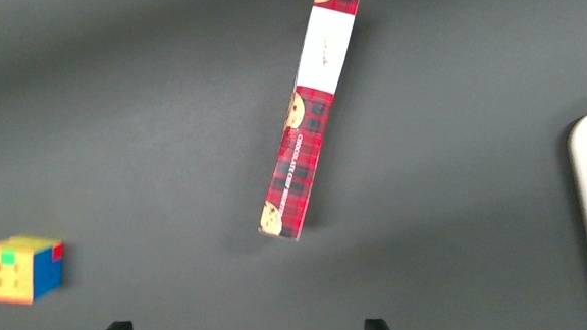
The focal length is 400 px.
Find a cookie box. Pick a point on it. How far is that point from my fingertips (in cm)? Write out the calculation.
Where the fingertips would meet: pixel (245, 321), depth ≈ 16.3 cm
Cookie box: pixel (308, 118), depth ≈ 37.2 cm
Ahead = object depth - fingertip depth = 37.2 - 16.3 = 20.9 cm
Right of the fingertips ≈ 4.3 cm
Down from the fingertips ≈ -12.4 cm
Distance = √(ahead² + right² + down²) = √(20.9² + 4.3² + (-12.4)²) = 24.7 cm
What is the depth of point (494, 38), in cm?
43.4
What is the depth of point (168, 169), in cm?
46.1
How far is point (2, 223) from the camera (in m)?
0.473
